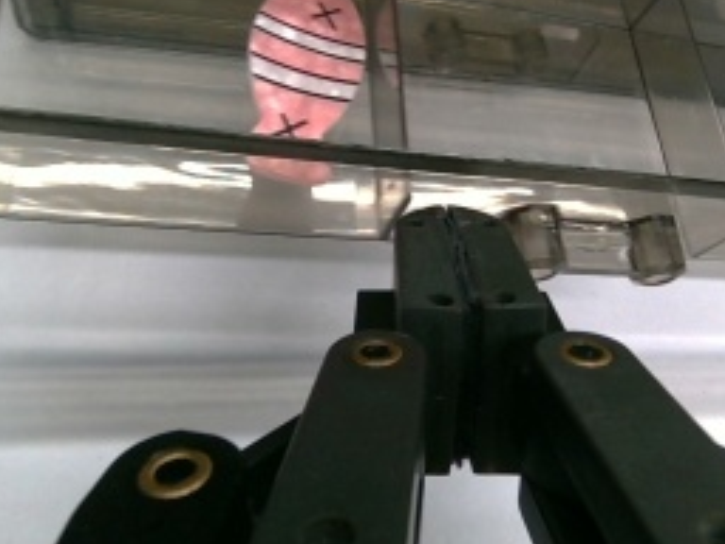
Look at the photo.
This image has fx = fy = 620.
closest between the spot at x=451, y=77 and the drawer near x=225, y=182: drawer near x=225, y=182
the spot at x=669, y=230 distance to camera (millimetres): 103
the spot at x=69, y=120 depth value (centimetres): 7.7
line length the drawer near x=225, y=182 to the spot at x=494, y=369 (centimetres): 4.4
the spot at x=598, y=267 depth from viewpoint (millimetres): 108
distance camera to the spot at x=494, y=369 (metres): 0.081
